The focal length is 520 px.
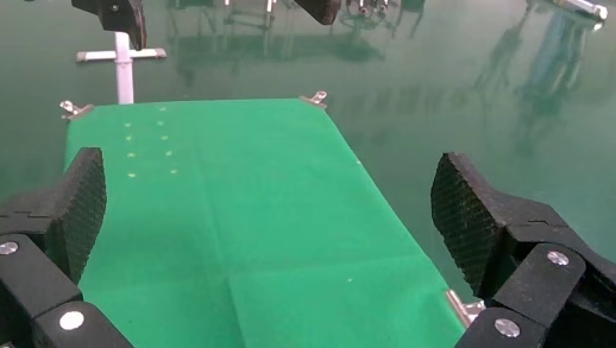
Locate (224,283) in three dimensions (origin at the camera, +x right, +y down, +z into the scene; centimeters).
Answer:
(-12.3, 15.8, 75.4)

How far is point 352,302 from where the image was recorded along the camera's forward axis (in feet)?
2.46

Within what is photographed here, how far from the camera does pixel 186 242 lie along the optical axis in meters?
0.80

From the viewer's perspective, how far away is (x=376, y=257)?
2.681ft

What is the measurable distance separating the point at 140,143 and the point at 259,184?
27.8 centimetres

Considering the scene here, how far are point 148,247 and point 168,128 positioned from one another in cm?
34.9

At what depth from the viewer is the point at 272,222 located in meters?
0.85

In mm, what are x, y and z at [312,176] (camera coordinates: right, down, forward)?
(4, 3, 958)

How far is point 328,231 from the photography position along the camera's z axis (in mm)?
854

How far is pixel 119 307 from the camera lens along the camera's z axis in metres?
0.71

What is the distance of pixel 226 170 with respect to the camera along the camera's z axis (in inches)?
37.62

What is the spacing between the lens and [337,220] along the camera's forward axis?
870 mm

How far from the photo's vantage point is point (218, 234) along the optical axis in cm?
82.1

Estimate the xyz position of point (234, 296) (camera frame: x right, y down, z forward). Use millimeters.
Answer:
(-105, 172, 739)
